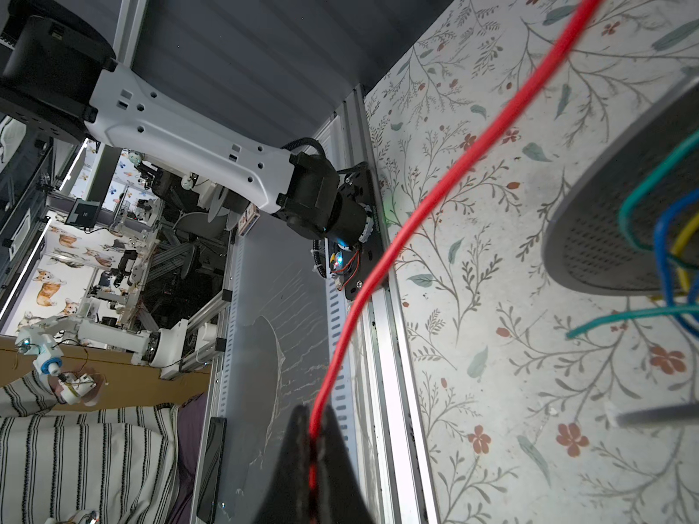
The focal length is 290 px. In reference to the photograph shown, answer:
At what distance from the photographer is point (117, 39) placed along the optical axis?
1.417 ft

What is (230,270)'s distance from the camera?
31.74 inches

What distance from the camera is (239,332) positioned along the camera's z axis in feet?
2.137

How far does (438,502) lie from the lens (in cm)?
27.1

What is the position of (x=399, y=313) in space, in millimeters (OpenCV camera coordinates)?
(56, 56, 359)

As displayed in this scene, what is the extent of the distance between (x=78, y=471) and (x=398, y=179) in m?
0.944

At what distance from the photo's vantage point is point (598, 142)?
0.874ft

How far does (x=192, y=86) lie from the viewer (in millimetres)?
541

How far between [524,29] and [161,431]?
1141 mm

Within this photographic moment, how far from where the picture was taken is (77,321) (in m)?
0.708

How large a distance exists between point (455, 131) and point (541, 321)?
230mm

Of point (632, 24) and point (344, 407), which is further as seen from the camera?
point (344, 407)

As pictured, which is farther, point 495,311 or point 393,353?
point 393,353

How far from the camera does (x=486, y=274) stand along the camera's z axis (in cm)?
30.0

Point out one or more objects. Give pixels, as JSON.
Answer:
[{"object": "red cable", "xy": [433, 200]}]

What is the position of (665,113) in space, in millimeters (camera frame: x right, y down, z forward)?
(82, -37, 87)

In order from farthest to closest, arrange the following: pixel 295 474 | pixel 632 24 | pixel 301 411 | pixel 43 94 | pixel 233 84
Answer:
pixel 233 84 → pixel 632 24 → pixel 43 94 → pixel 301 411 → pixel 295 474

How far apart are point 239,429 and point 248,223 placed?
0.455m
